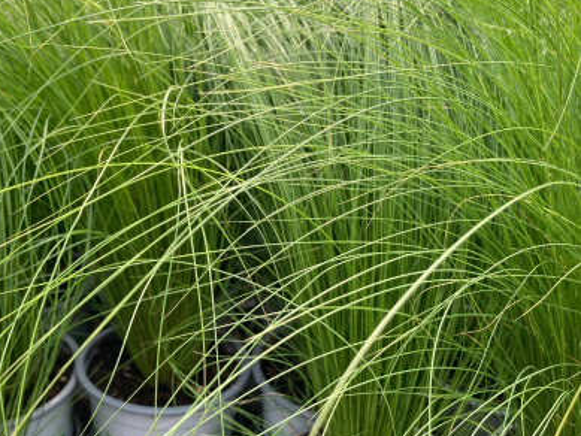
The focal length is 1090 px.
What's the camera depth reading for the potted grass plant near (163, 320) (mm)?
1034 millimetres
Along whichever side is longest, how long is the pot rim near (148, 408) (mm)?
161 millimetres
